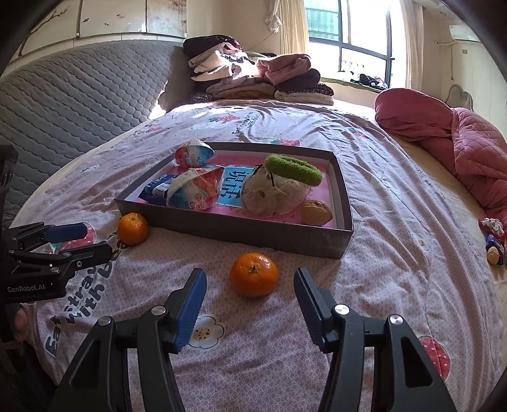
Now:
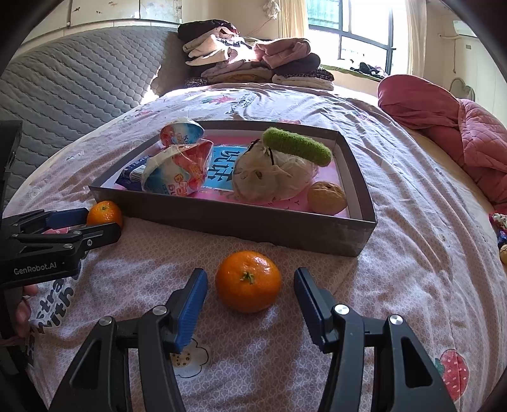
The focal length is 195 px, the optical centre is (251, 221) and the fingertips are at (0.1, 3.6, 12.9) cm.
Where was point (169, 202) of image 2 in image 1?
[188, 215]
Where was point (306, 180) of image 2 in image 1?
[300, 198]
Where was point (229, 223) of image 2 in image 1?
[239, 233]
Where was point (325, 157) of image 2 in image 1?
[316, 179]
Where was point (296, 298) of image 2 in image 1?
[294, 294]
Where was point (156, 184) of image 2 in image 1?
[179, 201]
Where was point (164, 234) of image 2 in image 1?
[186, 241]
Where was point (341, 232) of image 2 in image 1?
[326, 239]
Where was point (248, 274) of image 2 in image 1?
[254, 267]
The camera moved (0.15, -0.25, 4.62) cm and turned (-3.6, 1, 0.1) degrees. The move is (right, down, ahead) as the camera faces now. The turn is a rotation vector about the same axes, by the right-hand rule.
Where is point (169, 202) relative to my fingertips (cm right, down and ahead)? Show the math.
Match in image 1: (188, 215)
Lens distortion: too large to triangulate
Depth by eye ~ 15.0 cm
Right of the camera ~ -6.8 cm
Down from the camera ~ -1.6 cm
Offset = (right, down, depth) - fingertips = (-6.8, -1.6, 15.0) - (0.1, 3.6, 12.9) = (-6.9, -5.2, 2.1) cm
Would closing now pinch that exact spot? no
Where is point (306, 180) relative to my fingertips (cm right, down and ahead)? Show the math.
Match in image 1: (300, 198)
Lens distortion: small
With the camera's turn undone = (300, 198) rotated by (3.6, -1, -0.1) degrees = (297, 186)
Parallax in x = 297 - 306 = -9 px, too small to triangulate
Depth by eye ~ 17.4 cm
Right of the camera ~ 5.1 cm
Down from the camera ~ -3.9 cm
Offset = (right, down, depth) - fingertips = (5.1, -3.9, 17.4) - (0.1, 3.6, 12.9) = (5.0, -7.5, 4.5) cm
Would closing now pinch that exact spot? no
